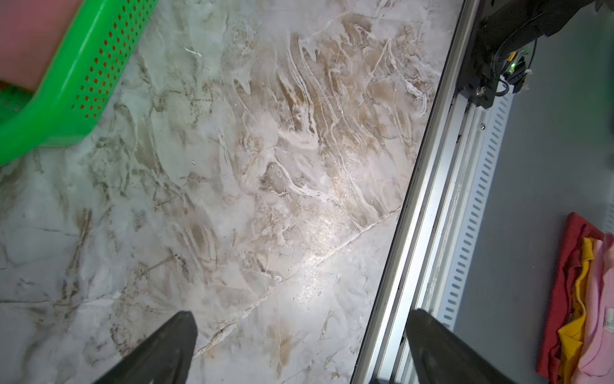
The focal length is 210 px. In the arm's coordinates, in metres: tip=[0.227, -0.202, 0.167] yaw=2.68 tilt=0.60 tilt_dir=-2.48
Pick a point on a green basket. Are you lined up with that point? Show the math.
Green basket: at (52, 117)
Where the gripper would land if it went straight down: (265, 254)
Offset right in the picture ≈ -0.161 m
Offset up in the picture ≈ 0.110 m
Picture right, in the arm's axes = (cos(yaw), sin(yaw)) = (cos(2.68), sin(2.68)) = (-0.895, 0.445)
Picture up, in the arm's axes = (-sin(yaw), cos(yaw)) = (-0.445, -0.895)
Move = offset right · picture right + offset up · picture up = -0.161 · (-0.895, 0.445) + 0.110 · (-0.445, -0.895) = (0.095, -0.170) m
Target = tip + move = (0.227, -0.202) + (0.095, -0.170) = (0.322, -0.372) m
Distance to move = √(0.095² + (-0.170)²) = 0.195 m
Lined up (within 0.02 m)? 0.195 ≥ 0.02, so no
